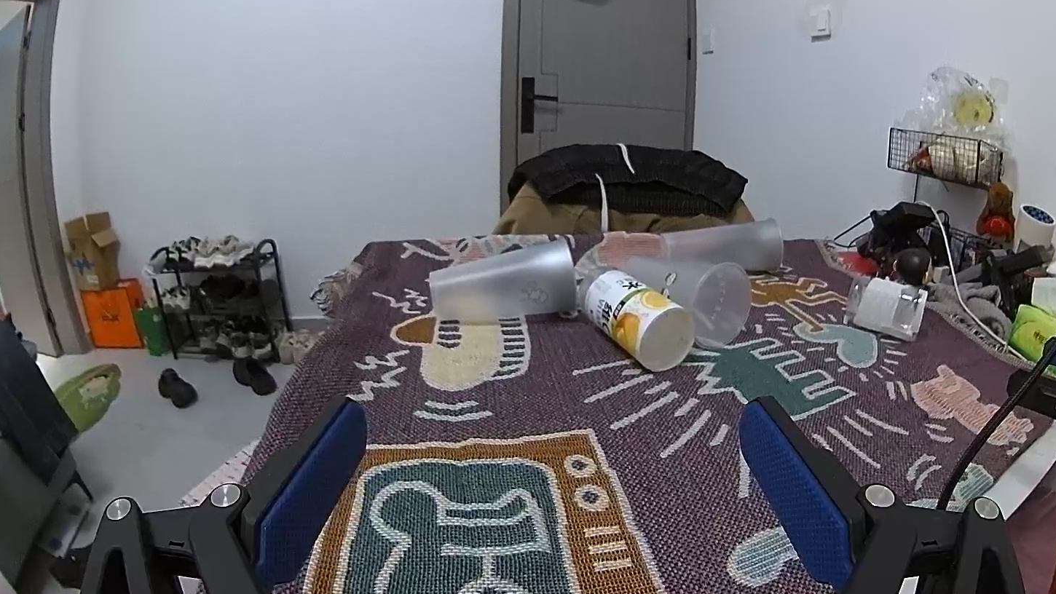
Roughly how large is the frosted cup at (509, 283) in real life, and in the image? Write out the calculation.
True size ≈ 15.2 cm
Edge pixels: (431, 296), (574, 273)
Apparent size = √((574 − 431)² + (296 − 273)²) = 145 px
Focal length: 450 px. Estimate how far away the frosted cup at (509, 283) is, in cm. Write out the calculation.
Distance = focal length × true size ÷ apparent size = 450 × 15.2 ÷ 145 = 47.2 cm
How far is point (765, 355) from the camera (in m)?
0.413
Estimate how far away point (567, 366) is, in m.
0.399
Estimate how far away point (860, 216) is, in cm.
104.4
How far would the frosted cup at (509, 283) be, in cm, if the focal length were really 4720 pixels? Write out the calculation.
Distance = focal length × true size ÷ apparent size = 4720 × 15.2 ÷ 145 = 494.8 cm
